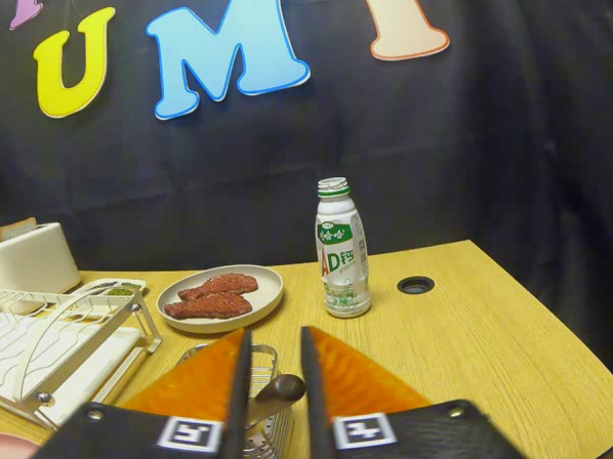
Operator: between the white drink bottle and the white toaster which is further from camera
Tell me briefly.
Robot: That's the white toaster.
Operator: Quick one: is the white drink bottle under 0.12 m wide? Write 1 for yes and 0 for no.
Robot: 1
